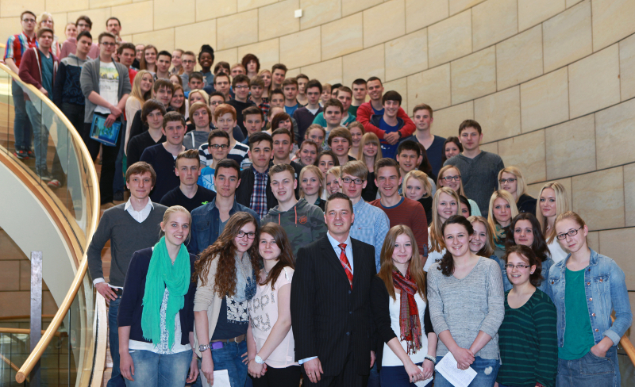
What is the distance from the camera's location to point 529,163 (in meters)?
7.44

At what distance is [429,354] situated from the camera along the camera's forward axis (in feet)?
12.2

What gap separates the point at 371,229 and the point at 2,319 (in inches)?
327

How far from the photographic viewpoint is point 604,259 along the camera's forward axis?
3.83 m

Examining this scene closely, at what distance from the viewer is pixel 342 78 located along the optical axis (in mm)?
11031

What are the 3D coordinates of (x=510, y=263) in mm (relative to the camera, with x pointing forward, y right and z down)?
(3824, 1265, 460)

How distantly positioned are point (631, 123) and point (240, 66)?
219 inches

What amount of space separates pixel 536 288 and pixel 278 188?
1.93m

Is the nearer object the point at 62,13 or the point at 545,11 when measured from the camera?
the point at 545,11

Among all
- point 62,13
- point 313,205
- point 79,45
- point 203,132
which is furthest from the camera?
point 62,13

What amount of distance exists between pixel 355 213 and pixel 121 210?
175 centimetres

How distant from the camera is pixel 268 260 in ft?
12.5

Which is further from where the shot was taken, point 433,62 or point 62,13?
point 62,13

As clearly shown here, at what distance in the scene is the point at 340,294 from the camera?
364cm

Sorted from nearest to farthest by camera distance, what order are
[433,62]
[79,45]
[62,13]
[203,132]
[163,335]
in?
[163,335], [203,132], [79,45], [433,62], [62,13]

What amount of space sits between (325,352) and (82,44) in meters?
6.03

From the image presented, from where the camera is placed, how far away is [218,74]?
8.64m

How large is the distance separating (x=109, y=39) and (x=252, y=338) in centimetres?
511

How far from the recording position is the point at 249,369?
3625 mm

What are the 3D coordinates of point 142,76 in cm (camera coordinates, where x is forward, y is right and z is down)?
(742, -222, -149)

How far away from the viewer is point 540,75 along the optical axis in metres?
7.34

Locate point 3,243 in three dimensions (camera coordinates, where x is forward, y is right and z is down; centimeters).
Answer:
(1005, -540, 87)

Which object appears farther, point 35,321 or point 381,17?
point 381,17
